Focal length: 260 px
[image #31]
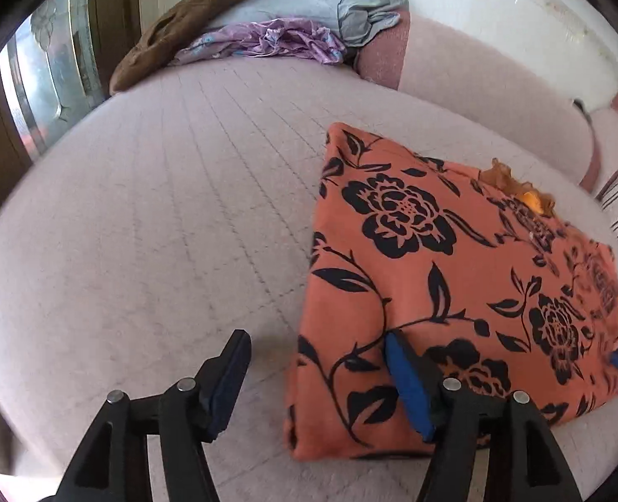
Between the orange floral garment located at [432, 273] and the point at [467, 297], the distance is 0.028 m.
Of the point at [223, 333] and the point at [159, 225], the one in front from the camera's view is the point at [223, 333].
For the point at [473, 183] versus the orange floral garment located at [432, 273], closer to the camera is the orange floral garment located at [432, 273].
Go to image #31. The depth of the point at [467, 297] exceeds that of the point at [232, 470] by 0.040 m.
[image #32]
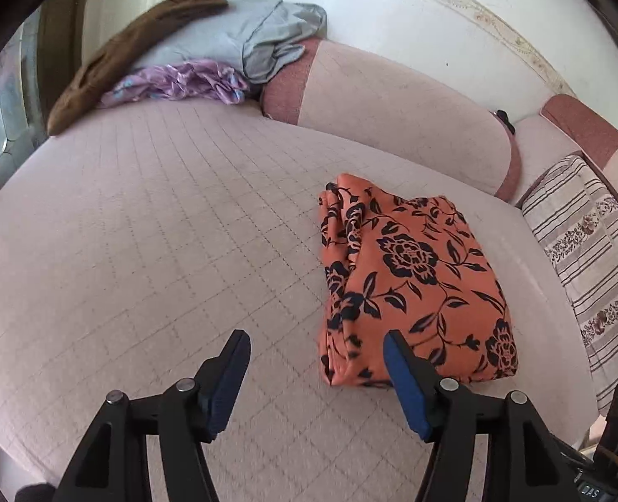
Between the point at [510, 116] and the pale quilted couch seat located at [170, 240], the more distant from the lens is the point at [510, 116].
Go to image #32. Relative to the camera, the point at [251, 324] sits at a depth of 0.219 m.
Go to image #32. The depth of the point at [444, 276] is 0.260 m.
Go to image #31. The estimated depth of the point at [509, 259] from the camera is 0.158 m.
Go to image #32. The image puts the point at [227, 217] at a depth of 0.297 m.
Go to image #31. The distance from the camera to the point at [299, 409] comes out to 0.091 m.
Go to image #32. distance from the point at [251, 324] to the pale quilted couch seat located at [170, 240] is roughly 0.133 m
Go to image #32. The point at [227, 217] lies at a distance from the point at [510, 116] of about 1.044 m.
